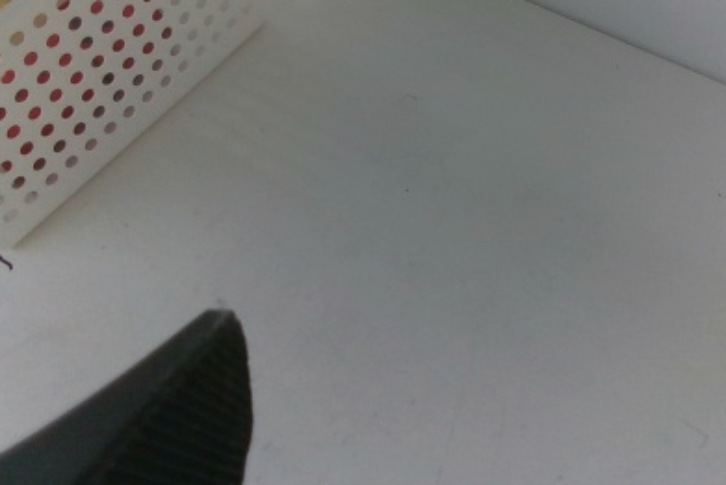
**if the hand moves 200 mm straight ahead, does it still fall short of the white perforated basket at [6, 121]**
yep

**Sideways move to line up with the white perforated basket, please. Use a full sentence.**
Compared with the fingertips, the white perforated basket sits off to the side by 246 mm to the left.

